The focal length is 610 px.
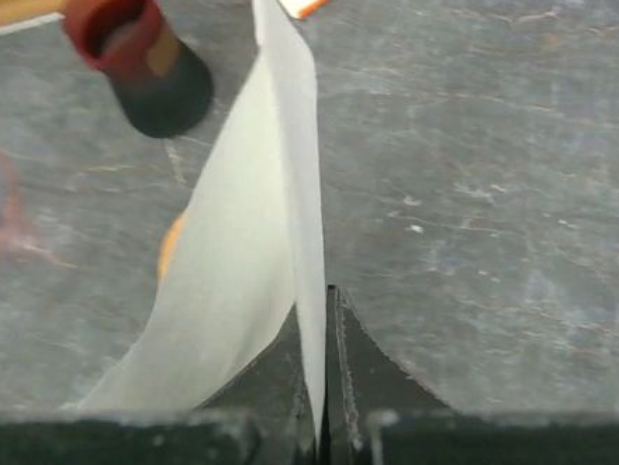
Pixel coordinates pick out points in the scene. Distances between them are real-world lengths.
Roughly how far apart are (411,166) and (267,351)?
0.434 m

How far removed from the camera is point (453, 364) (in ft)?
1.515

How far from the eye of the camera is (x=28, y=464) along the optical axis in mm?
33

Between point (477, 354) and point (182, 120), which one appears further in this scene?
point (182, 120)

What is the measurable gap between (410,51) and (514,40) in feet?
0.309

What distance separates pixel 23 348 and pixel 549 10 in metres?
0.555

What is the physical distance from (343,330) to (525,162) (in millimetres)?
434

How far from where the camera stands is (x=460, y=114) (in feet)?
1.728

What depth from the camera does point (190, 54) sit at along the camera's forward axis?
537mm

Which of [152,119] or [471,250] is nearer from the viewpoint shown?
[471,250]

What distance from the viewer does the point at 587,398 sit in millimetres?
438

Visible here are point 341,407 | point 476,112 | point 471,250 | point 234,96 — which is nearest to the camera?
point 341,407

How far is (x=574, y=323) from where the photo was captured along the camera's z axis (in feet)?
1.496

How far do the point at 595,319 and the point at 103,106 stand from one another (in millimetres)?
479

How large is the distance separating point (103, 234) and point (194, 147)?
0.371 feet

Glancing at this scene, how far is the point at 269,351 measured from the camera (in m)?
0.102

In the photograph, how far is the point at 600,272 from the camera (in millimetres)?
464

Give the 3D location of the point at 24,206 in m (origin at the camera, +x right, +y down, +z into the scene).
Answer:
(-0.264, -0.024, 0.572)

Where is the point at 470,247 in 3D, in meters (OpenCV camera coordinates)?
(0.131, 0.012, 0.488)

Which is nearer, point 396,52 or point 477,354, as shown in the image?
point 477,354

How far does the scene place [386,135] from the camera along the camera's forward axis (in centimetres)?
53.2

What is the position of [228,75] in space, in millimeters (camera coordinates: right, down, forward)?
(-76, -149, 580)

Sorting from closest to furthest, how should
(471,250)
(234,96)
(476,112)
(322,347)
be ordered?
1. (322,347)
2. (471,250)
3. (476,112)
4. (234,96)
